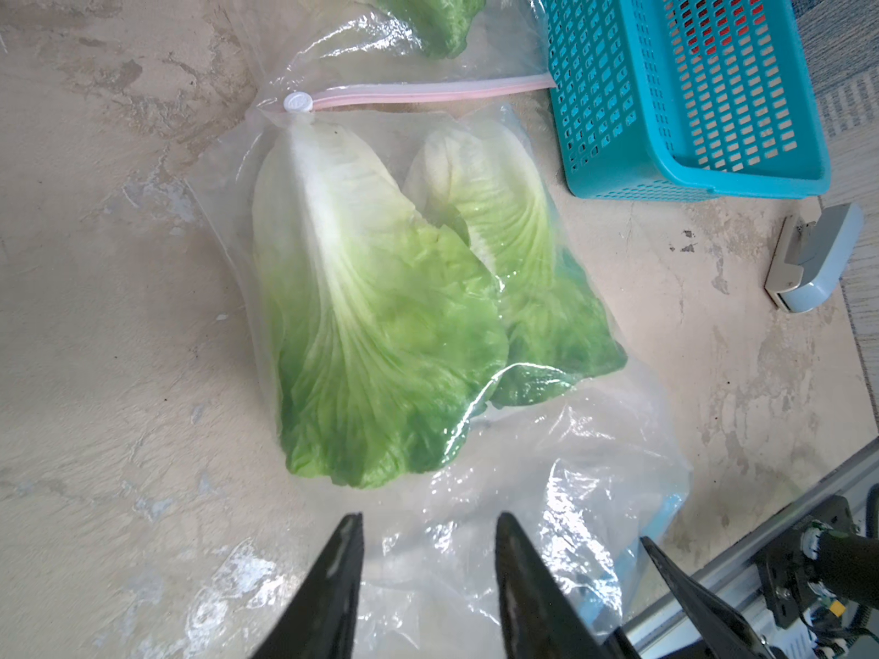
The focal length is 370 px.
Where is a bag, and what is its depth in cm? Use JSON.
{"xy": [456, 390], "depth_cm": 16.2}
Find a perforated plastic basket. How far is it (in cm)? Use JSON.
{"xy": [684, 94], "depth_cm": 42.5}
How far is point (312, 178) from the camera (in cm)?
16.4
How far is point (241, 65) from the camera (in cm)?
23.9
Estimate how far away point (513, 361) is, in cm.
18.2
